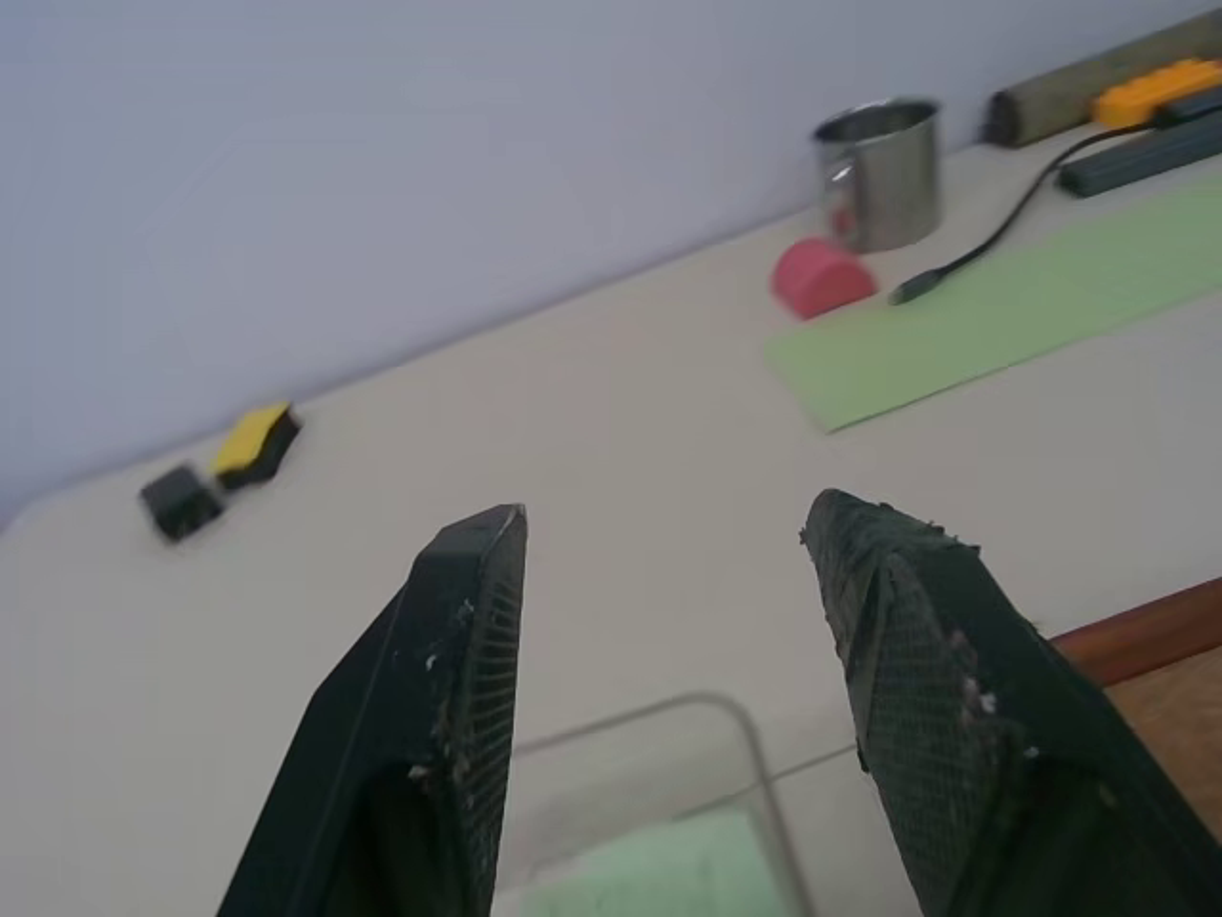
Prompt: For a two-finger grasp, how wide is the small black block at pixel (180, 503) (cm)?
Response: 4.1 centimeters.

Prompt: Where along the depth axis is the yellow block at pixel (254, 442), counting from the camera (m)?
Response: 0.533 meters.

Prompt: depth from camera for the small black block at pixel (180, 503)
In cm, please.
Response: 48.5 centimeters.

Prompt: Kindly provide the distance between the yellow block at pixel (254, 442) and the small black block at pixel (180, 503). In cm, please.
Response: 6.8 centimeters.

